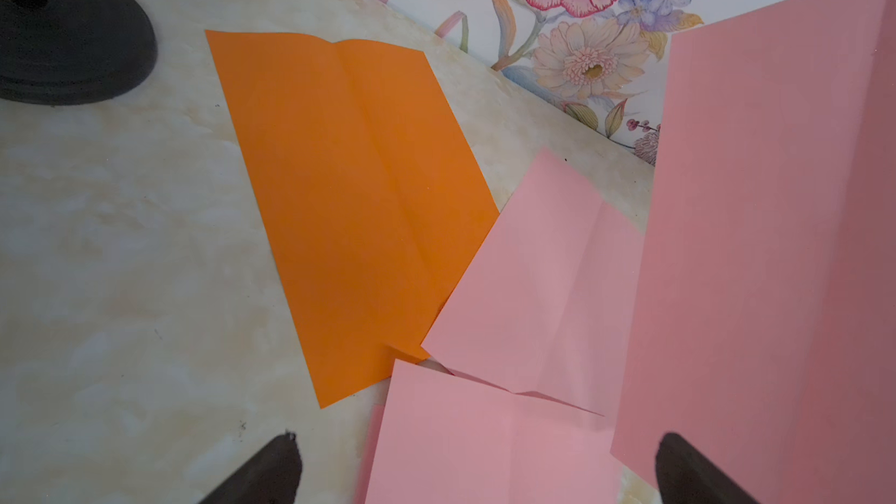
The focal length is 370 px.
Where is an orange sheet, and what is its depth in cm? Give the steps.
Pixel: (373, 198)
Edge pixels: (327, 42), (423, 358)
Span in the image = sqrt((423 - 327)^2 + (358 - 42)^2) = 330 px
Actual span ≈ 29.3 cm
Distance from the camera = focal length * actual span / span in the image = 370 * 29.3 / 330 = 32.9 cm
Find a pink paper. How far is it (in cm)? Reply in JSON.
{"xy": [533, 322], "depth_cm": 33.5}
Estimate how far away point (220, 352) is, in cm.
21.8
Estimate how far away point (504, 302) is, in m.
0.33
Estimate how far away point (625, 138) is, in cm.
55.1
